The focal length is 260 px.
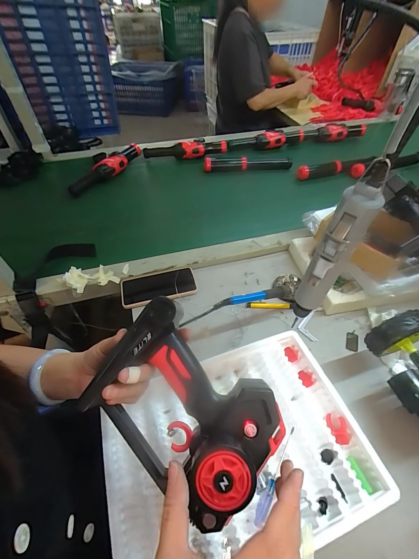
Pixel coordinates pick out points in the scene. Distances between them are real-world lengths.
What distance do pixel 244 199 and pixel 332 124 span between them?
24.03 inches

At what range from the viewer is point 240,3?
1094mm

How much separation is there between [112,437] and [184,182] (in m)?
0.753

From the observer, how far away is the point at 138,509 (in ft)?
1.104

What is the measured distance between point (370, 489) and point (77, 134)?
136.1 centimetres

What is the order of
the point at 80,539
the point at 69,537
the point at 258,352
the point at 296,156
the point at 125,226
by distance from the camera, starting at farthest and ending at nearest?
the point at 296,156 > the point at 125,226 > the point at 258,352 > the point at 80,539 > the point at 69,537

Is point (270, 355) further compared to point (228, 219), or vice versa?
point (228, 219)

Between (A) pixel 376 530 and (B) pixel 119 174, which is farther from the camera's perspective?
(B) pixel 119 174

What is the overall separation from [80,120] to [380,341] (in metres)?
1.316

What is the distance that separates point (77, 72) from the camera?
3.271 feet

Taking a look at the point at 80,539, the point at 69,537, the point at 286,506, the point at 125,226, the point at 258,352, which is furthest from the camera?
the point at 125,226

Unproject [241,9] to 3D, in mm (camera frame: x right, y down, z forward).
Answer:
(133, -1125, 1083)

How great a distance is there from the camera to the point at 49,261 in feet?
1.970

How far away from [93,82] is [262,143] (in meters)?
0.710

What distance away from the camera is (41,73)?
94.3 cm

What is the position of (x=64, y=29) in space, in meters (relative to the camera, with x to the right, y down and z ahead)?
(-0.496, -0.856, 0.889)

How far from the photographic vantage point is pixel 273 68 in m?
1.406

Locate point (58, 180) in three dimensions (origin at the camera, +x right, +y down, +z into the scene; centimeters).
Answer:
(-55.9, -36.7, 96.5)

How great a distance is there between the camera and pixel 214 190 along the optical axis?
85.3 centimetres

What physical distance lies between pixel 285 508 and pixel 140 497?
260 millimetres

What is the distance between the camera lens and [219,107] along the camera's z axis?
4.528 feet

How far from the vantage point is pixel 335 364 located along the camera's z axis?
47.6cm
